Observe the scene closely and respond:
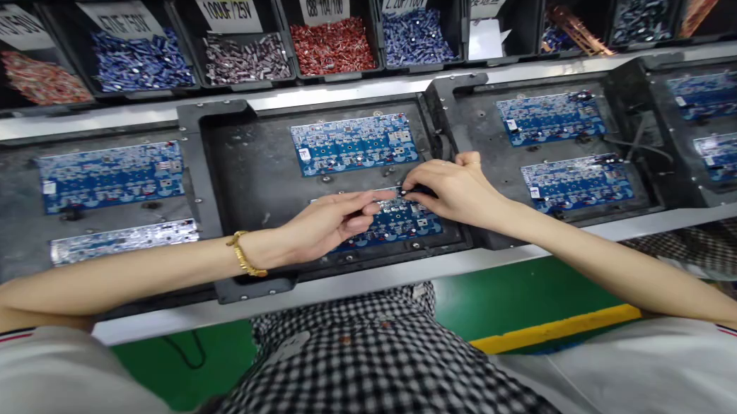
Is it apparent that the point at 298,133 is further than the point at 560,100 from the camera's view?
No

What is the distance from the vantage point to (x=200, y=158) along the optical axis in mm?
230

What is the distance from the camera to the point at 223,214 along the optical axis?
27.5 cm

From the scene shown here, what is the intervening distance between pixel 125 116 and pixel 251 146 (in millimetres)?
161

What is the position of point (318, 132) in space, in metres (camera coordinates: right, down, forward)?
(-0.069, -0.135, 0.289)

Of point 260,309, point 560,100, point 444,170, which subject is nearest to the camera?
point 444,170

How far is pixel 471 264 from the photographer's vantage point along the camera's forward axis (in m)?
0.316

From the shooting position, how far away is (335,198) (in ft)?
0.775

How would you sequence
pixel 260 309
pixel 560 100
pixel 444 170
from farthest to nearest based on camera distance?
pixel 560 100 > pixel 260 309 > pixel 444 170

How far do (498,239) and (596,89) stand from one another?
373 millimetres

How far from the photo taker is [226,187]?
0.898 ft

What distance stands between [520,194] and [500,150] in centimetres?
8.9

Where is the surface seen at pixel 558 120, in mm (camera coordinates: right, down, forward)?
(287, -175, 338)

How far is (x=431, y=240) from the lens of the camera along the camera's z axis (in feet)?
1.005

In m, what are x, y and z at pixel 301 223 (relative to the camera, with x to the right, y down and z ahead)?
(-0.061, 0.019, 0.198)

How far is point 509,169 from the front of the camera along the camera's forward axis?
324 mm

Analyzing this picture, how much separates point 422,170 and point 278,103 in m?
0.222

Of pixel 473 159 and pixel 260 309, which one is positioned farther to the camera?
pixel 260 309

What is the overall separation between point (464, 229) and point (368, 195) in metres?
0.154

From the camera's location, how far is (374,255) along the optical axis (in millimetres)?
296

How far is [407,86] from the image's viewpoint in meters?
0.299

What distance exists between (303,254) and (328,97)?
0.886 ft
